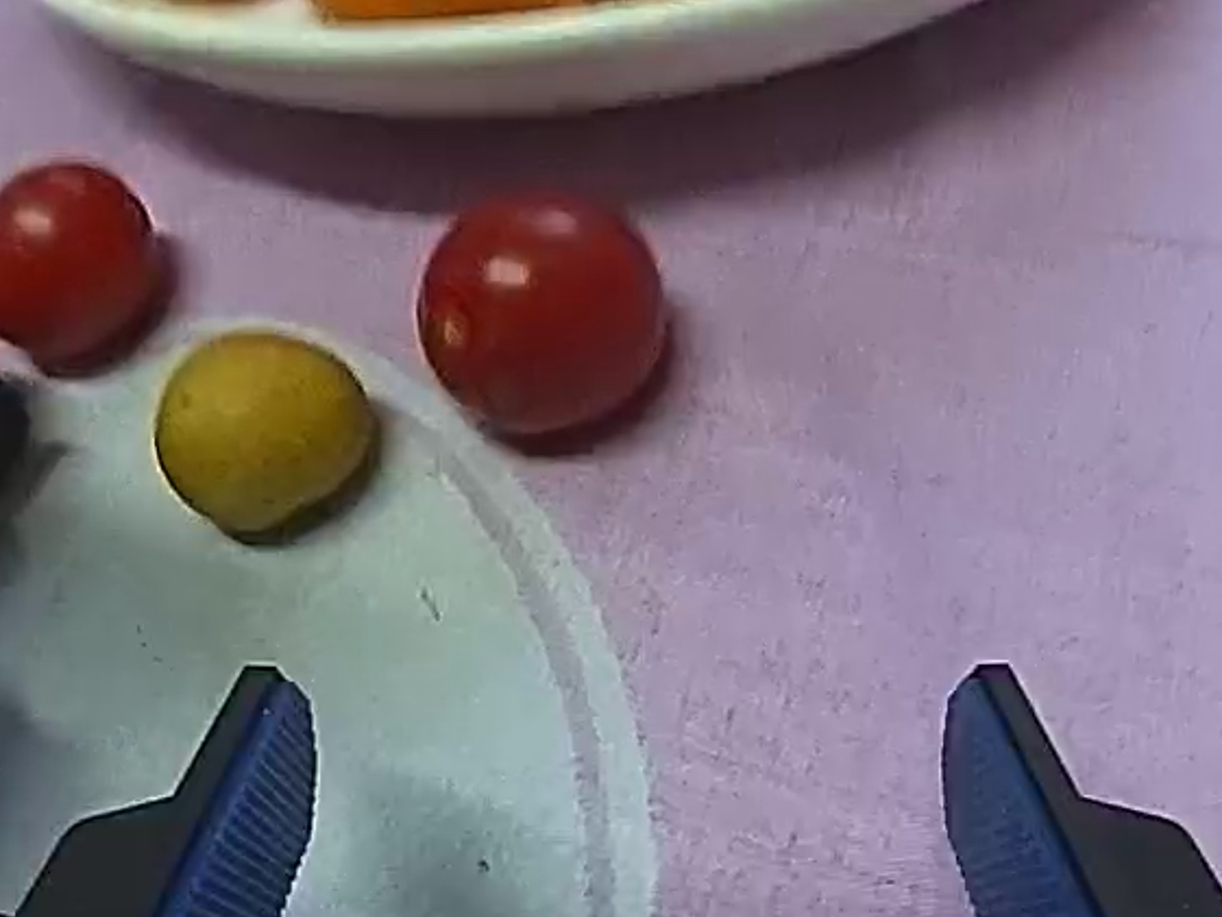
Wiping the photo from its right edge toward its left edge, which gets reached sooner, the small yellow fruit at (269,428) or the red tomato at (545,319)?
The red tomato
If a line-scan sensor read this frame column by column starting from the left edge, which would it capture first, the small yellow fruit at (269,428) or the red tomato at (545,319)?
The small yellow fruit
